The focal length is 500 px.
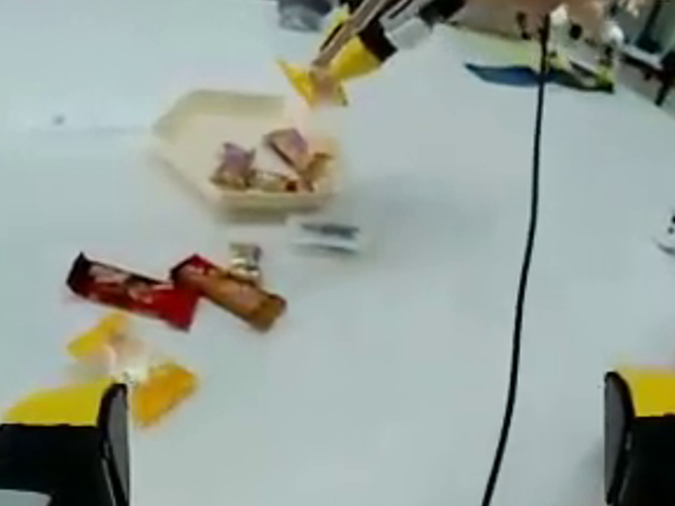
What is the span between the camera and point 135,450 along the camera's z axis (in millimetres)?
261

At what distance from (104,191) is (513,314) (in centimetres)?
39.3

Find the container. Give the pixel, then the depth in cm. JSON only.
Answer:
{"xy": [179, 128], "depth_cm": 50.7}

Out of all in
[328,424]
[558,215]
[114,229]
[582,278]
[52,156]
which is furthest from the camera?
[558,215]

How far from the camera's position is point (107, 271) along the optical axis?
337 millimetres

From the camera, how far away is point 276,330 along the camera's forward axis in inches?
14.32

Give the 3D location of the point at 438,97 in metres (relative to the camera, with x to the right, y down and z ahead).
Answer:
(0.183, -0.276, 0.855)

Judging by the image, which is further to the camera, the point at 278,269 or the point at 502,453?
the point at 278,269

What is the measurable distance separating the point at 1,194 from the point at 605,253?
0.680 metres

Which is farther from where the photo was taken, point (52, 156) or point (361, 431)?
point (52, 156)

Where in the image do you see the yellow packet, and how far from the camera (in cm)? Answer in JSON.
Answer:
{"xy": [304, 81], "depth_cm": 40.1}

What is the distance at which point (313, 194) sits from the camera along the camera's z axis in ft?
1.544

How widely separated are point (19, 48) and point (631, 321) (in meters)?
0.868

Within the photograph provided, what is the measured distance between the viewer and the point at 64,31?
0.645 metres

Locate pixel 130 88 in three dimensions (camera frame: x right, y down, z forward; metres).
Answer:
(-0.267, -0.199, 0.572)

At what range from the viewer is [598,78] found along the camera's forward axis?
1443 mm

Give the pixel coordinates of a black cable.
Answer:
(523, 278)

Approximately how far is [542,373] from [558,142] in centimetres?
61.1

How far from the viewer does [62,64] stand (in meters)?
0.567

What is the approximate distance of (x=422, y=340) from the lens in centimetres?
39.8
